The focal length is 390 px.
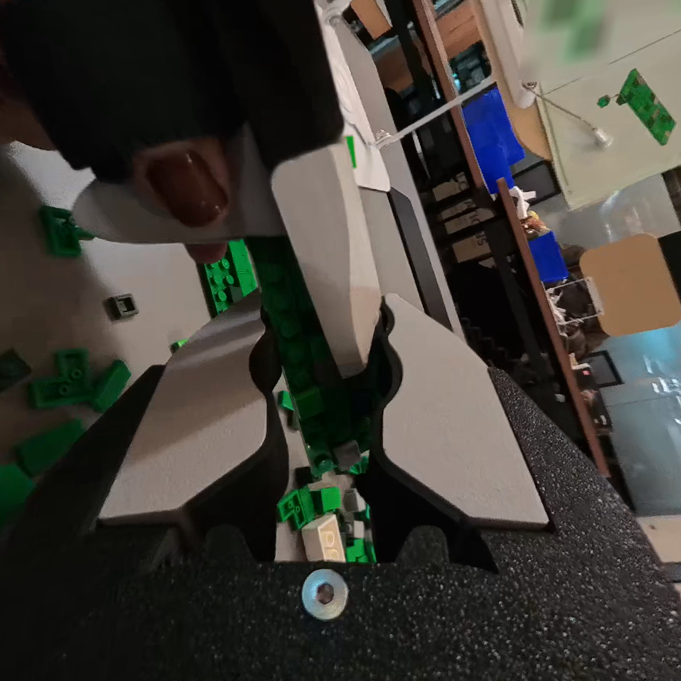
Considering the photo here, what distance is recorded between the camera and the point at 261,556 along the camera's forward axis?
0.158 m

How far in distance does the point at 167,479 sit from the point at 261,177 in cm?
5.9

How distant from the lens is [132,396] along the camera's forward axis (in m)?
0.083

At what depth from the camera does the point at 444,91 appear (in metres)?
1.556

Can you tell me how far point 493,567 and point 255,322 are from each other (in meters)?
0.076

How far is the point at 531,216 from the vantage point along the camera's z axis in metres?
2.010

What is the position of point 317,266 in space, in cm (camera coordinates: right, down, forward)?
(-0.5, -1.6, 8.0)

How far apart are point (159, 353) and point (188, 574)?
0.356 ft

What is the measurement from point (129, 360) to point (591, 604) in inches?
5.35

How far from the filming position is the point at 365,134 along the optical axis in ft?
1.437

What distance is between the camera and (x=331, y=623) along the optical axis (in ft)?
0.161

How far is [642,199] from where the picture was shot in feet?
10.276

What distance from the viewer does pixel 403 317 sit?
0.111 metres

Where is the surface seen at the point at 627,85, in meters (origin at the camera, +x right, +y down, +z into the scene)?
(0.241, -0.216, 0.328)

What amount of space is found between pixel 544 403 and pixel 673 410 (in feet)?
8.206

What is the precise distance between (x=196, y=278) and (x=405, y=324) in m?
0.106

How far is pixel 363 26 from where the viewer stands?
1.988ft

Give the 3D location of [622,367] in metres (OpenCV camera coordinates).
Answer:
(2.345, 0.210, 3.366)
